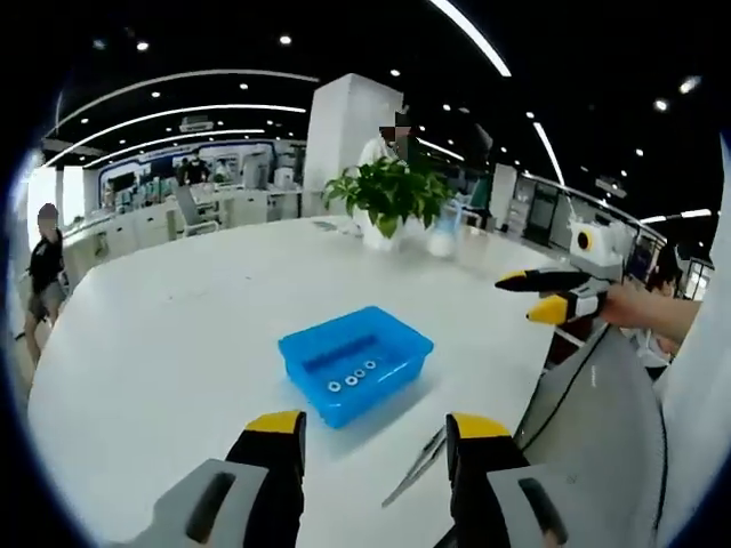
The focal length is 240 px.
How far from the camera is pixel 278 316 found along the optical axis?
0.403m

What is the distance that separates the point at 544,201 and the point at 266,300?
5.669 m

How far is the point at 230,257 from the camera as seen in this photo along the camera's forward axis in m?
0.606

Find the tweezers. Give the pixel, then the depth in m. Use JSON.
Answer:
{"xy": [414, 469], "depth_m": 0.202}

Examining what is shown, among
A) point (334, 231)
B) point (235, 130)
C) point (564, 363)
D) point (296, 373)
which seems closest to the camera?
point (296, 373)

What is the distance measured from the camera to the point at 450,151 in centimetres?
395.4

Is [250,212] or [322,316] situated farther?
[250,212]

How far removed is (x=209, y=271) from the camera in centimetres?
51.8

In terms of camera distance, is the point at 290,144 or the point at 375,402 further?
the point at 290,144

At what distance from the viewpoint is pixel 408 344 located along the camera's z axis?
340 millimetres

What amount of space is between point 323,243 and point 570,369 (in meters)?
0.776

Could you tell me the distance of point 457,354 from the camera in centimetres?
38.0

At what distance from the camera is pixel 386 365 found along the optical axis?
33.5cm

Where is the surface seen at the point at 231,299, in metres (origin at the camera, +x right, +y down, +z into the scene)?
(-0.300, 0.004, 0.424)

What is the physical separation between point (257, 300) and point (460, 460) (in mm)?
462

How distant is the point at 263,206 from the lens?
2.294 m

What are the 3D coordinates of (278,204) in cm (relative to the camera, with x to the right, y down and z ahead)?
(-152.4, -140.0, 322.3)

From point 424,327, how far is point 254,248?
585mm
